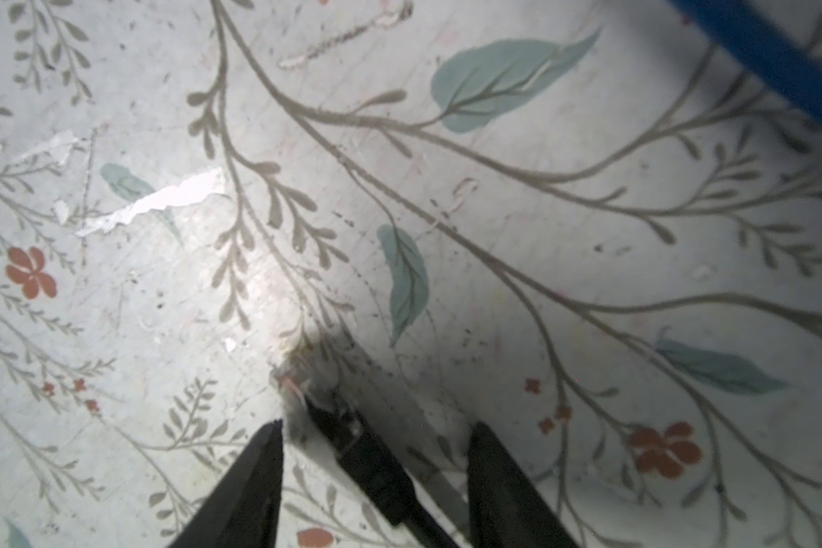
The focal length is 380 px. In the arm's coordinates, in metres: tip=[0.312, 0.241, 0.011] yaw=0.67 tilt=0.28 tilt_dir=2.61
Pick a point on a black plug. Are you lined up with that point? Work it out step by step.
Black plug: at (362, 451)
Spot straight below the gripper: (371, 445)
Offset right in the picture: about -0.001 m
Offset up in the picture: about 0.003 m
Picture right, in the arm's axes = (cos(yaw), sin(yaw)) = (cos(0.67), sin(0.67)) = (0.784, 0.621)
Picture up, in the arm's axes = (-sin(yaw), cos(yaw)) = (-0.621, 0.784)
Move = offset right * picture right + offset up * picture up = -0.001 * (0.784, 0.621) + 0.003 * (-0.621, 0.784) = (-0.003, 0.002) m
Goal = tip + move = (0.312, 0.241) + (-0.003, 0.002) = (0.309, 0.243) m
Distance to move = sqrt((-0.003)^2 + 0.002^2) = 0.004 m
Lined up (within 0.02 m)? 0.004 < 0.02, so yes
